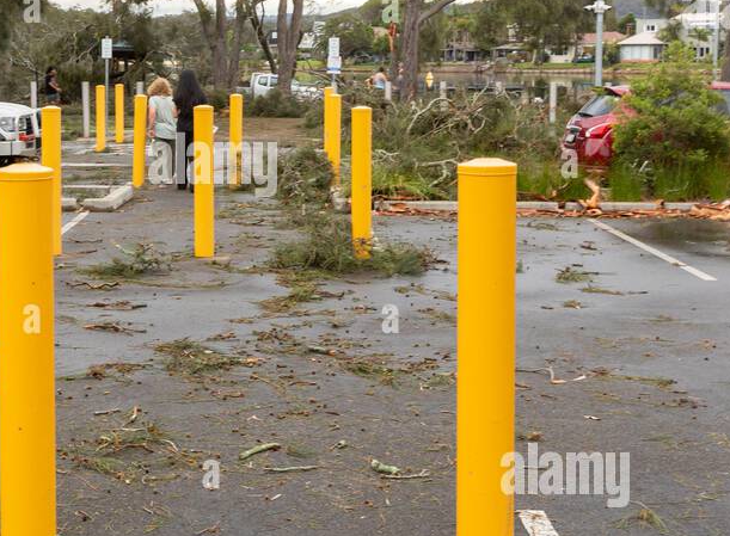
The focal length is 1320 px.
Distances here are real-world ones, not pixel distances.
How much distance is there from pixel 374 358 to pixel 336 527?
2925 mm

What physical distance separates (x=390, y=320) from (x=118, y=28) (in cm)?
3698

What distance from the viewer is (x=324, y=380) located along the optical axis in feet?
24.1

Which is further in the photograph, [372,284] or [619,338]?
[372,284]

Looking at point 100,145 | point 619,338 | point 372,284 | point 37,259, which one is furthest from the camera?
point 100,145

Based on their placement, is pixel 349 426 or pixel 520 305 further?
pixel 520 305

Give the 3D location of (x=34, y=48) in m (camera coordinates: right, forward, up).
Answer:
(-11.40, 44.43, 7.59)

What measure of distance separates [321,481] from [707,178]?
12.2 metres

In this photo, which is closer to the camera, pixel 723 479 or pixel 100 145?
pixel 723 479

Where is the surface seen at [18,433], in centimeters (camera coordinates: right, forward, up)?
(-107, 402, -52)

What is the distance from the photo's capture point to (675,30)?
101 feet

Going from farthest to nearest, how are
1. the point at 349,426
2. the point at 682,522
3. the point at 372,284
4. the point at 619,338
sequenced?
the point at 372,284 → the point at 619,338 → the point at 349,426 → the point at 682,522

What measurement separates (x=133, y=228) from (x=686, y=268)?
224 inches

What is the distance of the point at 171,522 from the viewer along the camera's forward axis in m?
5.02

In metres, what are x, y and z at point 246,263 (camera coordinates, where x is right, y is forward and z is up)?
(-1.06, 11.75, 0.04)

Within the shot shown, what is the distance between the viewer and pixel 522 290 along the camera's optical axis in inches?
411

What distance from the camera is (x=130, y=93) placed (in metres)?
45.1

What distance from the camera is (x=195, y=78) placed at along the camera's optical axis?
1734 cm

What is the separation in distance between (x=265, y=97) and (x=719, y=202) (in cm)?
2755

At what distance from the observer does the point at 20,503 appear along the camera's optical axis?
160 inches

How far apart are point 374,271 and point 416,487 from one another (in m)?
5.98

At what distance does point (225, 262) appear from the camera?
464 inches

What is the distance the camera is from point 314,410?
6.72 metres
